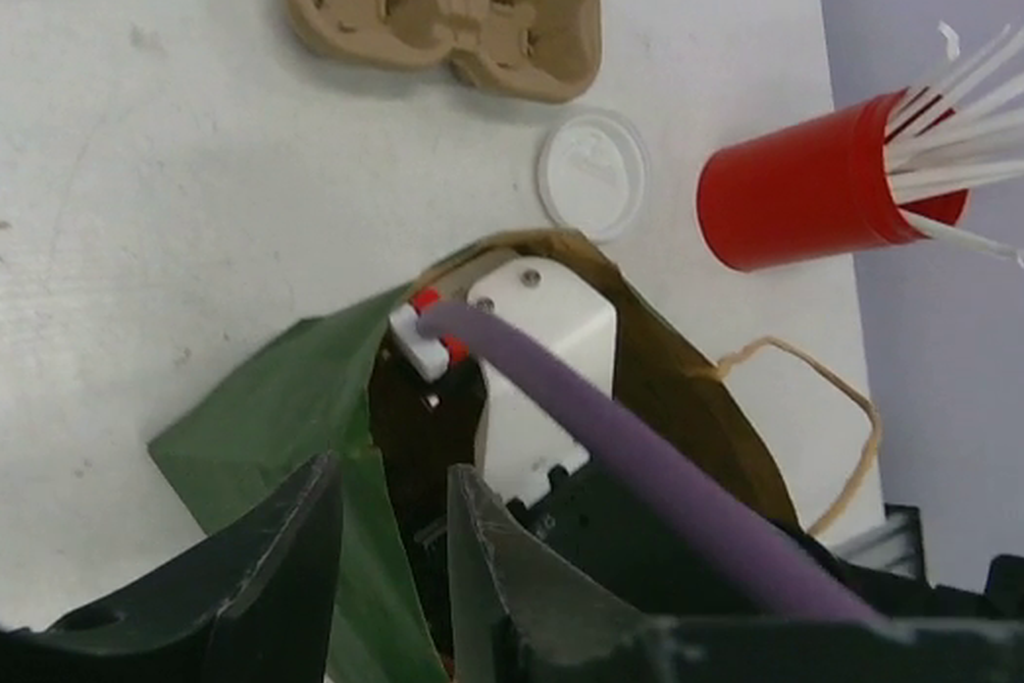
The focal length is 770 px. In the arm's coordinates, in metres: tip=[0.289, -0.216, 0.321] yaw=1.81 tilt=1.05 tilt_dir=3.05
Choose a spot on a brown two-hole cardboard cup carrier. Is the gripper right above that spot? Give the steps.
Brown two-hole cardboard cup carrier: pixel (440, 0)
Where the gripper would land: (136, 452)
Error right in the picture ≈ 0.150 m
Error up in the picture ≈ 0.263 m
Picture right, in the arm's axes = (cos(yaw), sin(yaw)) = (cos(1.81), sin(1.81)) = (-0.237, 0.972)
Picture up, in the arm's axes = (-sin(yaw), cos(yaw)) = (-0.972, -0.237)
Move = error right × picture right + error up × picture up = 0.150 × (-0.237, 0.972) + 0.263 × (-0.972, -0.237) = (-0.291, 0.083) m
Target = tip + move = (0.289, -0.216) + (-0.291, 0.083) = (-0.002, -0.133) m
Length of the move = √((-0.291)² + 0.083²) = 0.303 m
Lined up (within 0.02 m)? 0.303 ≥ 0.02, so no
